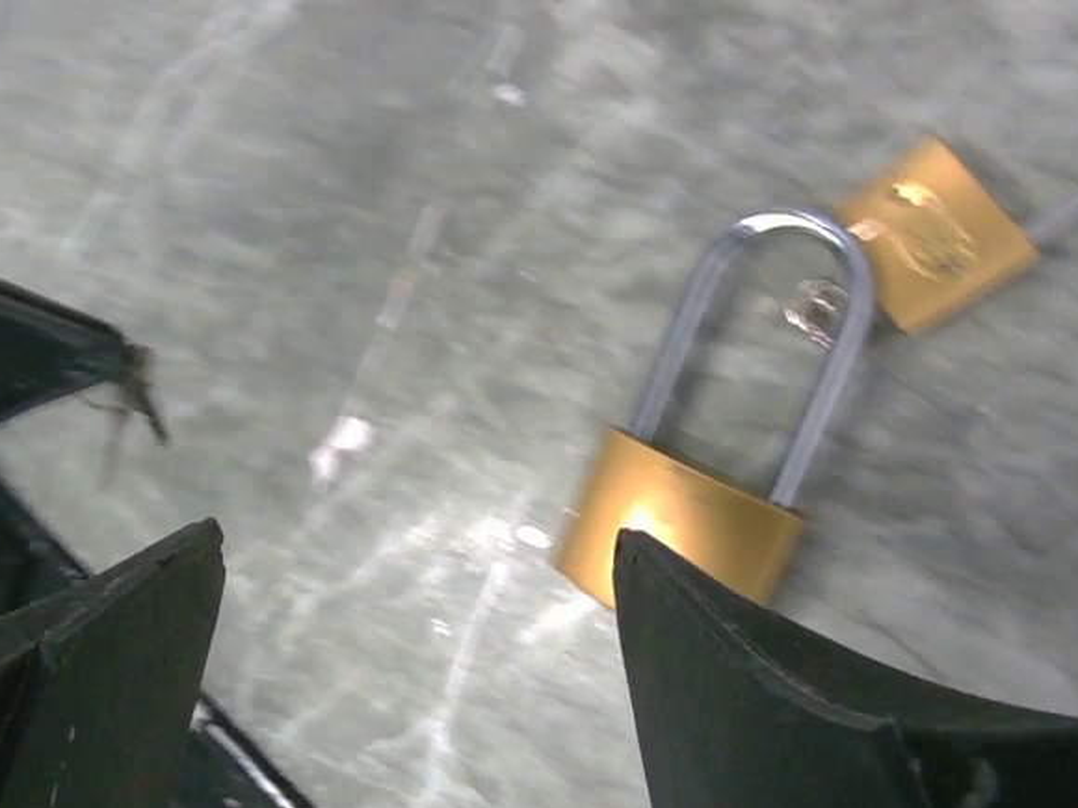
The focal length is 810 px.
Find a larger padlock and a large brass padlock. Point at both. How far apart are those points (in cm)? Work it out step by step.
Larger padlock: at (729, 528), depth: about 20.4 cm
Large brass padlock: at (948, 246), depth: about 18.4 cm
Difference across the image: about 8.0 cm
Depth difference = 20.4 - 18.4 = 2.0 cm
Total distance = sqrt(difference across the image^2 + depth difference^2) = sqrt(8.0^2 + 2.0^2) = 8.2 cm
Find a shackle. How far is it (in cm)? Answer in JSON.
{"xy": [805, 221], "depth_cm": 20.7}
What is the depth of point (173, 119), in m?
0.350
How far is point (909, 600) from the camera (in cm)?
19.6
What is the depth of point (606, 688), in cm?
23.7
